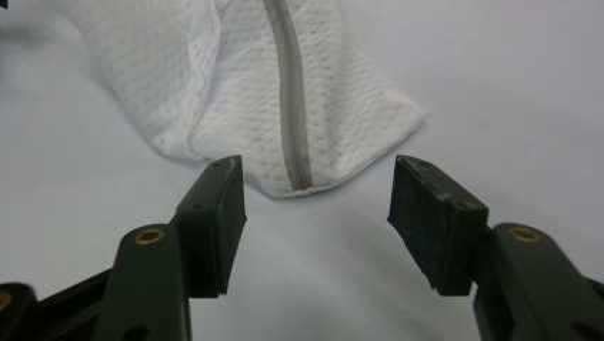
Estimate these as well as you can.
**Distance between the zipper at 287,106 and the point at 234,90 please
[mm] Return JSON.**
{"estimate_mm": 39}

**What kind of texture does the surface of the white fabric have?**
A repeating, dimpled, mesh-like texture.

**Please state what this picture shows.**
The picture shows a white textured fabric item with a grey strip lying on a pale surface, in front of the two dark jaws of a gripper.

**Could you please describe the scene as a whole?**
A piece of white, textured fabric with a grey strip running along it rests on a plain, pale surface. Two dark gripper jaws extend into view from the lower left and lower right, with an open gap between them. The fabric extends beyond the top edge of the picture.

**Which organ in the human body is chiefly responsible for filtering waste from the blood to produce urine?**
The kidney filters waste from the blood to produce urine.

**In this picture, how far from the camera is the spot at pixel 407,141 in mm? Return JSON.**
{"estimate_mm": 156}

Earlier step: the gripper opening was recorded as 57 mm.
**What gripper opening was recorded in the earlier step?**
The recorded gripper opening was 57 mm.

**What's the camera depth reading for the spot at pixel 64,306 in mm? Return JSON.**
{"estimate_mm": 60}

